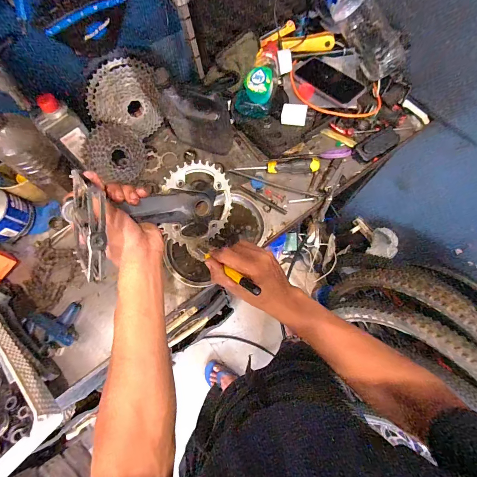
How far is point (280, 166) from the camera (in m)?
0.630
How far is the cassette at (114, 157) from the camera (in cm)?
60.3
